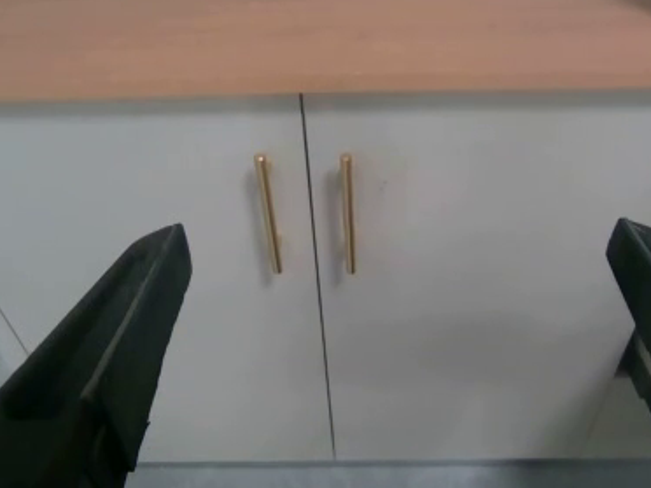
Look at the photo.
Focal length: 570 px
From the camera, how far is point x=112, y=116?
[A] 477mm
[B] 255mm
A
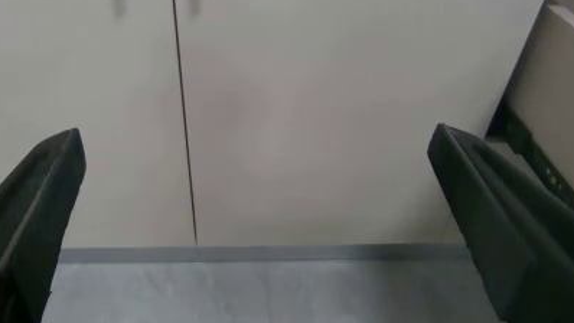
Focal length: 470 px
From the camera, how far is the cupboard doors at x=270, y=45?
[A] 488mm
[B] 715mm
A
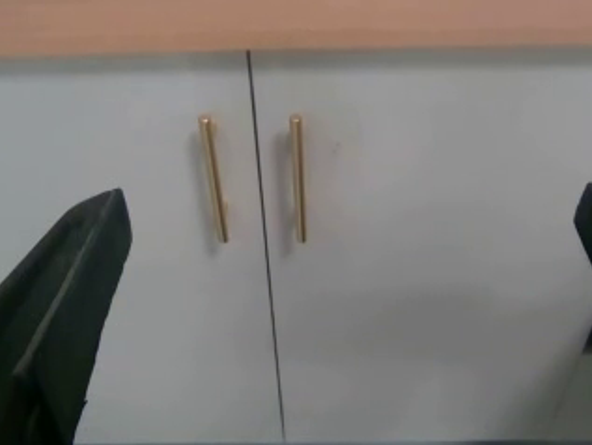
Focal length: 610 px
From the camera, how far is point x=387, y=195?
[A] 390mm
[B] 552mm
B
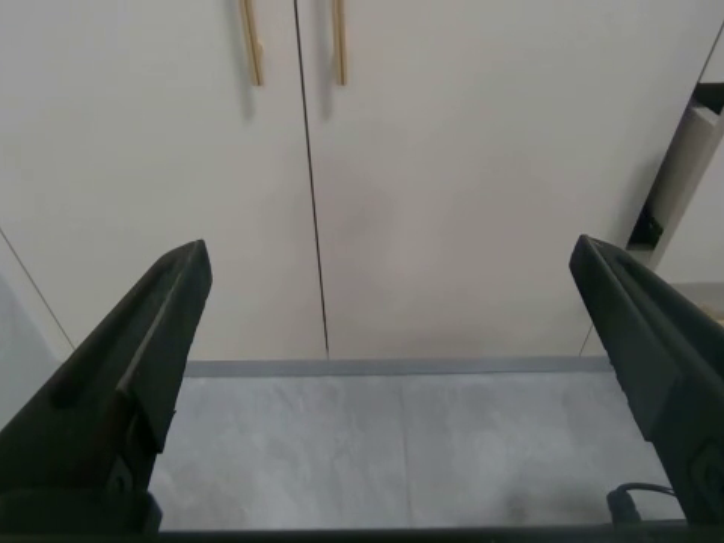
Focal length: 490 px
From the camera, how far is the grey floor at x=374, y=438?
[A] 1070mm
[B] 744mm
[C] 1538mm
B
